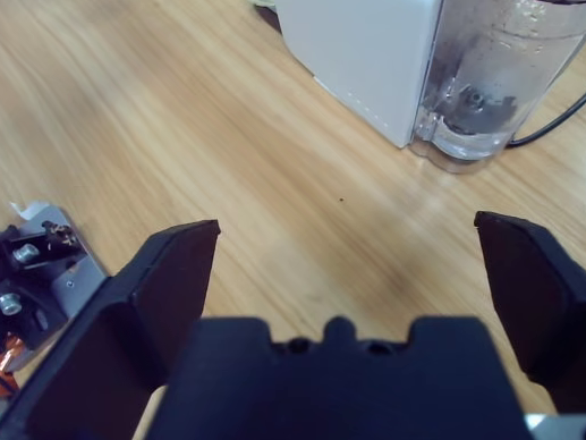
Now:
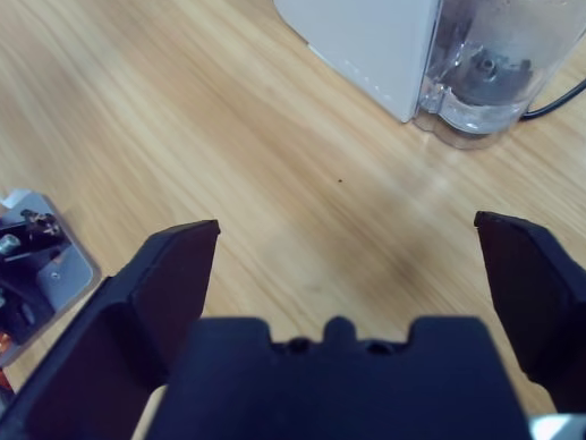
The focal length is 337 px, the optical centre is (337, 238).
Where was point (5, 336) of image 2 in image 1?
[18, 341]
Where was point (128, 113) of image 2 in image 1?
[145, 134]
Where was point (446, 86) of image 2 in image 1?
[438, 116]
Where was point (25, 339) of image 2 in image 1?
[38, 344]
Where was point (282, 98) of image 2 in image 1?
[289, 123]
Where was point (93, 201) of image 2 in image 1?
[109, 214]
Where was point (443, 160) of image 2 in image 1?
[436, 183]
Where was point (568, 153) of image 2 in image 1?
[550, 178]
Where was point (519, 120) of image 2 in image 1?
[505, 148]
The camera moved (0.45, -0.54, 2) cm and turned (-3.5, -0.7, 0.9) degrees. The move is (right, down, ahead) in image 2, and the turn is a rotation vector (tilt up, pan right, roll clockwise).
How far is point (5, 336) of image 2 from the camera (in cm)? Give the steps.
Match in image 1: (18, 341)
Lens distortion: too large to triangulate
Depth by eye ≈ 25.0 cm
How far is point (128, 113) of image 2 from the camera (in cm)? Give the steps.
Match in image 1: (145, 134)
Lens distortion: small
With the camera's turn undone = (145, 134) rotated by (3.5, 0.7, -0.9) degrees = (145, 115)
Disparity in x = 145 − 128 = 17 px
Pixels from centre = 145 − 337 = -192 px
Depth = (focal length × move right − pixels from centre × move ahead) / disparity = (337 × 0.45 − (-192) × 2) / 17 = (151.65 − (-384)) / 17 = 535.65 / 17 = 31.5 cm
